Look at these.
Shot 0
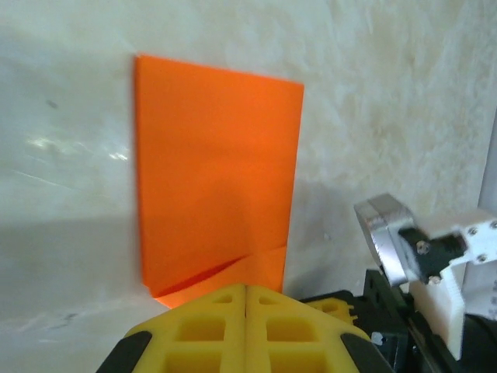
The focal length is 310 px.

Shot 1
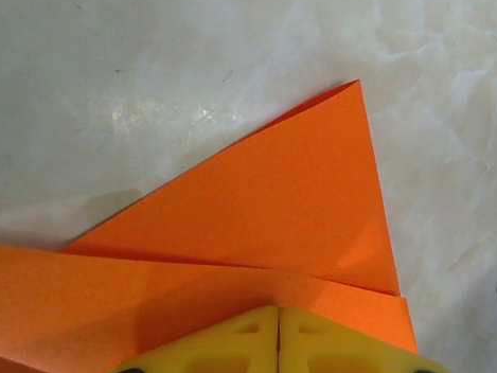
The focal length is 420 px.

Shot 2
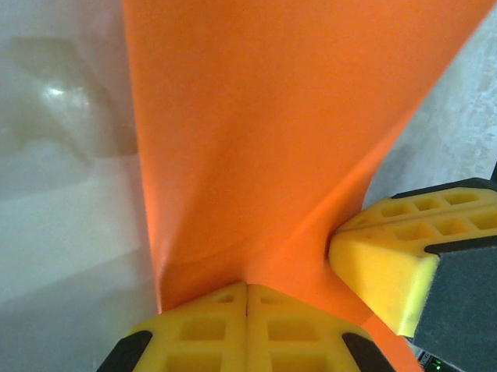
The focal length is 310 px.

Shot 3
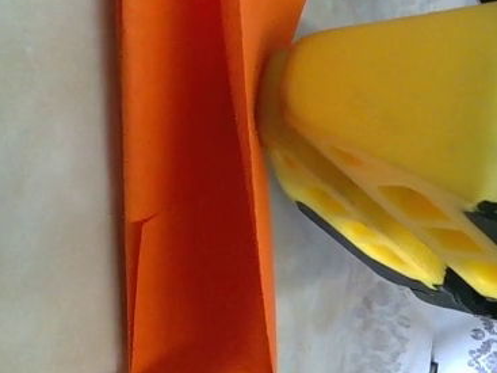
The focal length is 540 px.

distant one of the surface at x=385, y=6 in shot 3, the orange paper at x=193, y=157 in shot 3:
the surface at x=385, y=6 in shot 3
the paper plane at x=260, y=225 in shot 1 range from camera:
8.4 cm
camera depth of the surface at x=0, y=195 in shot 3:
6.1 cm
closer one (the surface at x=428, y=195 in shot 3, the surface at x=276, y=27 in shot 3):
the surface at x=428, y=195 in shot 3
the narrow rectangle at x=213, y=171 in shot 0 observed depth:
15.3 cm
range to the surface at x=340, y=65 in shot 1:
9.2 cm
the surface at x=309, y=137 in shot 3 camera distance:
9.1 cm
